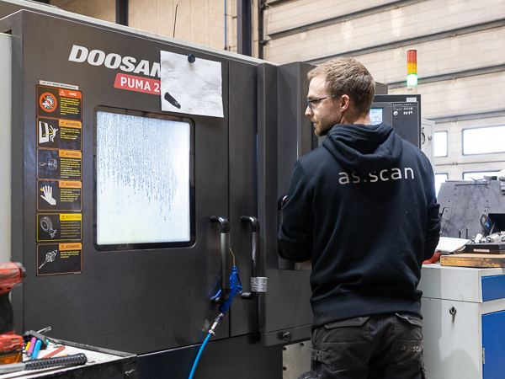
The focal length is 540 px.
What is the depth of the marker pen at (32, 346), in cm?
117.1
